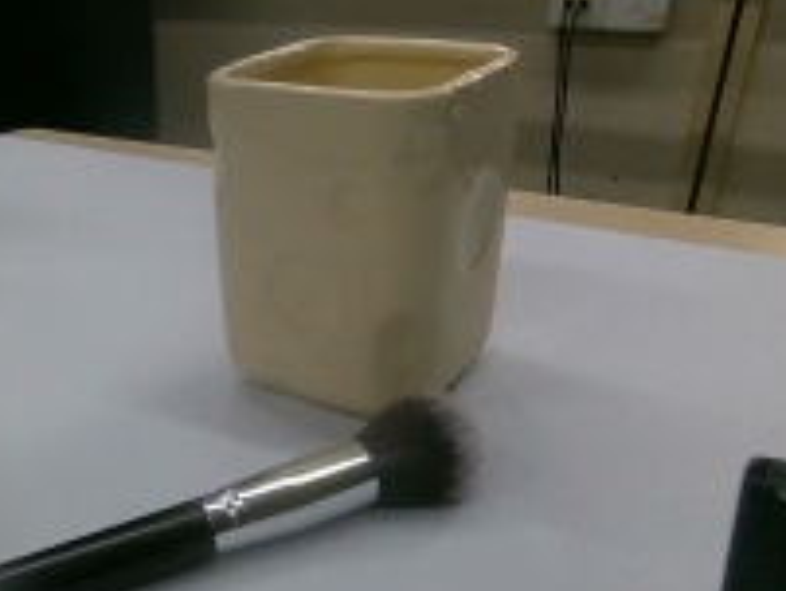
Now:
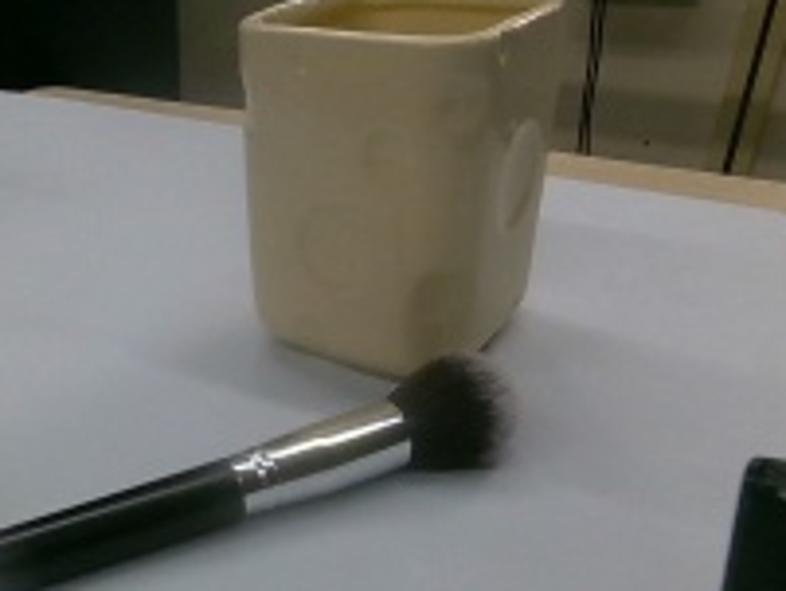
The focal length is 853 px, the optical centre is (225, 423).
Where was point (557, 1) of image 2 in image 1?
[511, 56]
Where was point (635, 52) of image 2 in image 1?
[600, 90]
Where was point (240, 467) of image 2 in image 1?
[211, 507]
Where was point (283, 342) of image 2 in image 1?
[255, 382]
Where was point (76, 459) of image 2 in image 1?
[52, 500]
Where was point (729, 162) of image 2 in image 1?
[693, 200]
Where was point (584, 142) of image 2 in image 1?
[553, 179]
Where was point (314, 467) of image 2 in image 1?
[283, 506]
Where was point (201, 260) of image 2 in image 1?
[176, 301]
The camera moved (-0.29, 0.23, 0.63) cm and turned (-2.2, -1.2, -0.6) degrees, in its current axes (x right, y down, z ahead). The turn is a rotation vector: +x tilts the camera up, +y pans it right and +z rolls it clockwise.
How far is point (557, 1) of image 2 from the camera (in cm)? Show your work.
Match in image 1: (511, 56)
Lens distortion: small
Without the rotation = (511, 56) rotated by (2.2, 1.2, 0.6) degrees = (540, 17)
Disparity in x = 540 - 557 = -17 px
Pixels from centre = 540 - 225 = 315 px
Depth = (focal length * move right - pixels from centre * move ahead) / disparity = (853 * (-0.29) - 315 * 0.63) / (-17) = (-247.37 - 198.45) / (-17) = -445.82 / (-17) = 26.2 cm
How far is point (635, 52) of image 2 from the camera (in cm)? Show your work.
Match in image 1: (600, 90)
Lens distortion: small
Without the rotation = (600, 90) rotated by (2.2, 1.2, 0.6) degrees = (631, 52)
Disparity in x = 631 - 635 = -4 px, too small to triangulate
Depth: about 130.6 cm
